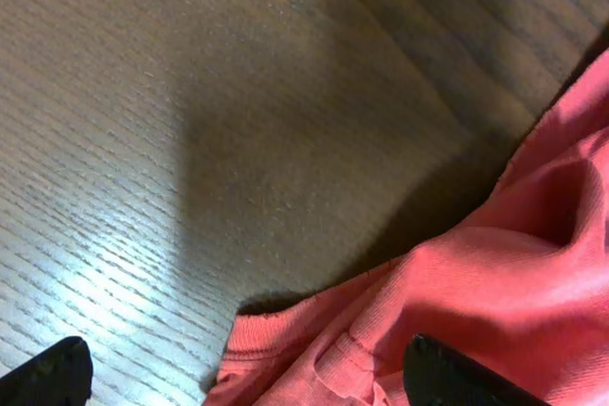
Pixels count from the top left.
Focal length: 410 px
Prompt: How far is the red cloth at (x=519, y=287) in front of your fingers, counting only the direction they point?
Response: 0.039 m.

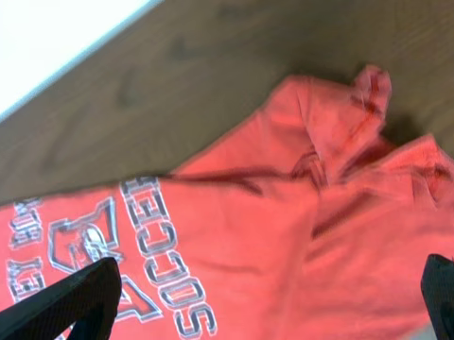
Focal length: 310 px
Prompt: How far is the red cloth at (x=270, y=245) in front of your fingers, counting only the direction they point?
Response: 0.198 m.

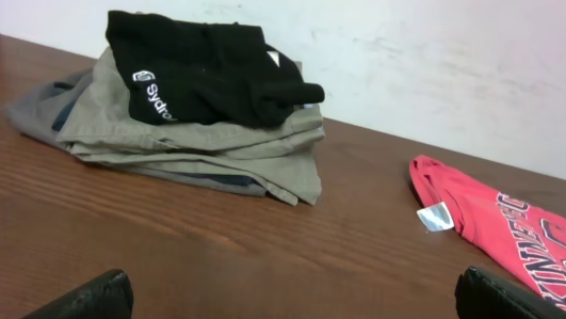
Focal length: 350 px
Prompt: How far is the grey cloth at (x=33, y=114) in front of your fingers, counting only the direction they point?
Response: 0.284 m.

